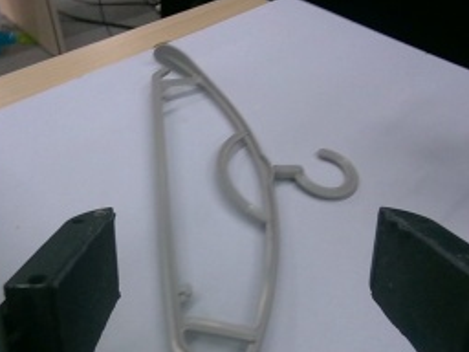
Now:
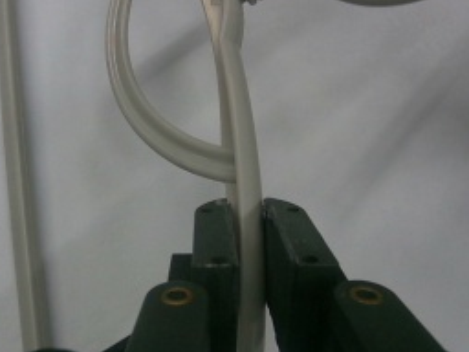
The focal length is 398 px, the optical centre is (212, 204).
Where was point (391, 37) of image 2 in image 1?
[401, 169]
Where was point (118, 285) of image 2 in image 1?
[251, 290]
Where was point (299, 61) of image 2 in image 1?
[344, 183]
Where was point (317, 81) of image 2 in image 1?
[355, 194]
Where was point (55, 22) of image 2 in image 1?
[211, 166]
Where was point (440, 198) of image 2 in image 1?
hidden
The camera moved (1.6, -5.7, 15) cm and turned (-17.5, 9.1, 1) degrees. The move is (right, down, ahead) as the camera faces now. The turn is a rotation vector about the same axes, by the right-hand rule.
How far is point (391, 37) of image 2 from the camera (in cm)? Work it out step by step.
In image 1: (401, 169)
Lens distortion: small
Without the rotation = (401, 169) rotated by (17.5, -9.1, -1) degrees = (337, 42)
Disparity in x = 337 - 391 = -54 px
Pixels from centre = 337 - 212 = 125 px
Depth = (focal length * move right - pixels from centre * move ahead) / disparity = (398 * 1.6 - 125 * 15) / (-54) = (636.8 - 1875) / (-54) = -1238.2 / (-54) = 22.9 cm
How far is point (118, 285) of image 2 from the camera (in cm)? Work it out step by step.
In image 1: (251, 290)
Lens distortion: small
Without the rotation = (251, 290) rotated by (17.5, -9.1, -1) degrees = (187, 167)
Disparity in y = 167 - 285 = -118 px
Pixels from centre = 167 - 204 = -37 px
Depth = (focal length * move down - pixels from centre * move ahead) / disparity = (398 * (-5.7) - (-37) * 15) / (-118) = (-2268.6 - (-555)) / (-118) = -1713.6 / (-118) = 14.5 cm
